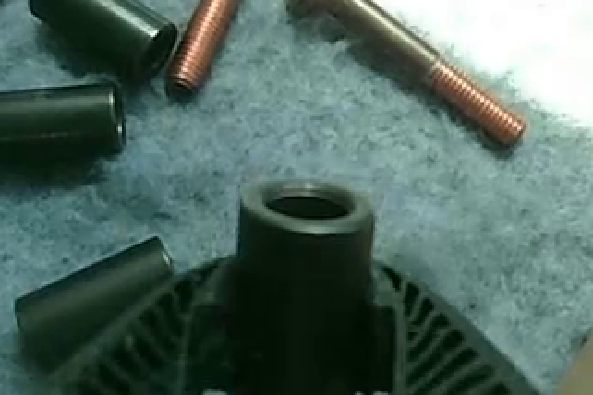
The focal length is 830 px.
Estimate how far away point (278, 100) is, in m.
0.22
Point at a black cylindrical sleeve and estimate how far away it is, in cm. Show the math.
Location: (305, 237)
Endpoints: (231, 320), (367, 323)
Size in the image = sqrt((367 - 231)^2 + (323 - 320)^2) = 136 px
True size: about 2.0 cm
Distance from the camera = focal length * true size / size in the image = 830 * 2.0 / 136 = 12.2 cm
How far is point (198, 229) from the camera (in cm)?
20.4
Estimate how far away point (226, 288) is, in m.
0.12
